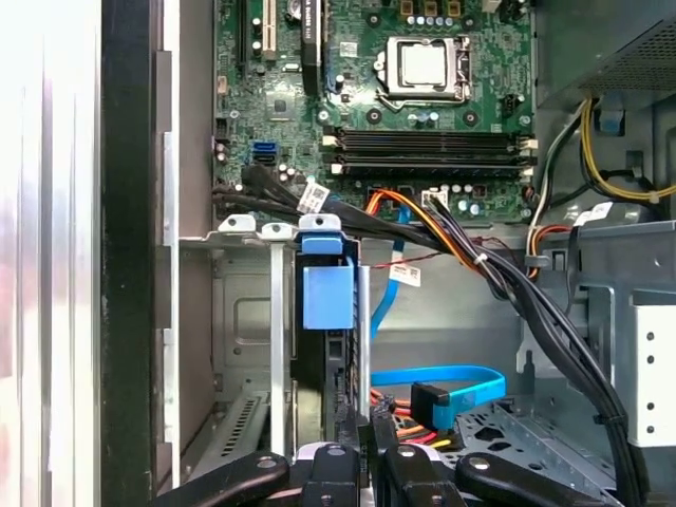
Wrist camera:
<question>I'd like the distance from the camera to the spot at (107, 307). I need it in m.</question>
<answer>0.154</answer>
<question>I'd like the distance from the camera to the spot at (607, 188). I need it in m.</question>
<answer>0.293</answer>
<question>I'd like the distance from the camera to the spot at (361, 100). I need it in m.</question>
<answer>0.318</answer>
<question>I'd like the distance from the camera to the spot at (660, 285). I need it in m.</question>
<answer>0.206</answer>
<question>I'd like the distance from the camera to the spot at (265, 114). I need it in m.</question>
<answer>0.313</answer>
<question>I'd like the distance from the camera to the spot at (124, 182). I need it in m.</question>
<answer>0.154</answer>
